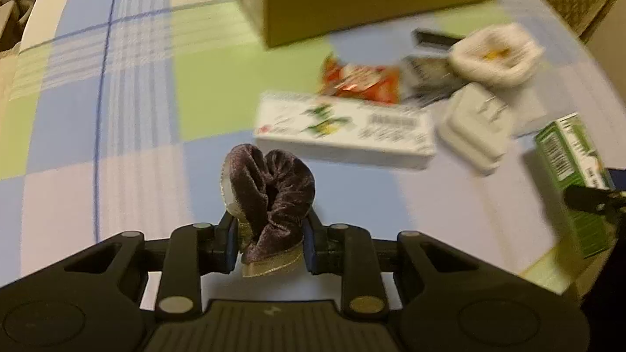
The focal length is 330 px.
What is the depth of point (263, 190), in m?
0.136
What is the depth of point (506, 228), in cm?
20.2
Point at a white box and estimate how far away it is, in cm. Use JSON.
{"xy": [313, 126], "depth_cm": 21.4}
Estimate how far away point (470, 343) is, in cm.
4.2
